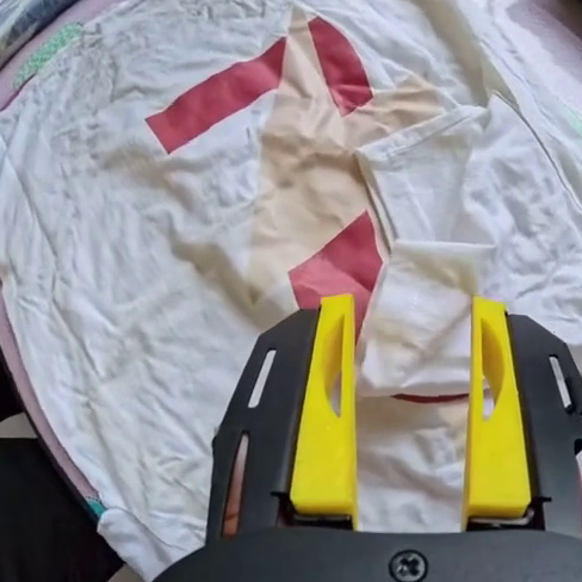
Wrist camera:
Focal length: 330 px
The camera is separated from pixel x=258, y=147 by 25 cm.
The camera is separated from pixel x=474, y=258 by 18 cm.
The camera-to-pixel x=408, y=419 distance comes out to 20 cm.
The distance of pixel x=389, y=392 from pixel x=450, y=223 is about 13 cm.
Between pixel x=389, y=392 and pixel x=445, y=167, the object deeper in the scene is pixel x=445, y=167.
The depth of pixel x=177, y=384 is 24 cm.
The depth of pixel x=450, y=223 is 22 cm.
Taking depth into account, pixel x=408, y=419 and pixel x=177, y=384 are 16 cm apart.
